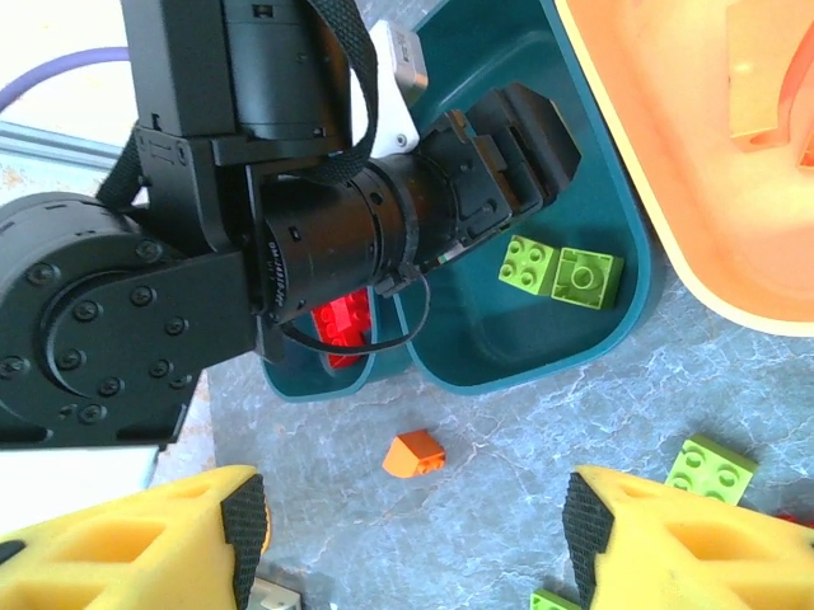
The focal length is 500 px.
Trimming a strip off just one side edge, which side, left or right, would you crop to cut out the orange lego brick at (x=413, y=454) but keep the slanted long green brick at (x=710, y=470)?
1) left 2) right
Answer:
1) left
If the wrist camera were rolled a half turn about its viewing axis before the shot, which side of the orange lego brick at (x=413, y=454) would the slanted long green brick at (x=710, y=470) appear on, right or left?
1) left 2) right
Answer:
1) left
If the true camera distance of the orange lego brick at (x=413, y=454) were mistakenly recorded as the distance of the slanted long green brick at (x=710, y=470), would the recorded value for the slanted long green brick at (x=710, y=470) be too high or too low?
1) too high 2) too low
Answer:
1) too high
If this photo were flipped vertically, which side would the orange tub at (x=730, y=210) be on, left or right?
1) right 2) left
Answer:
1) right
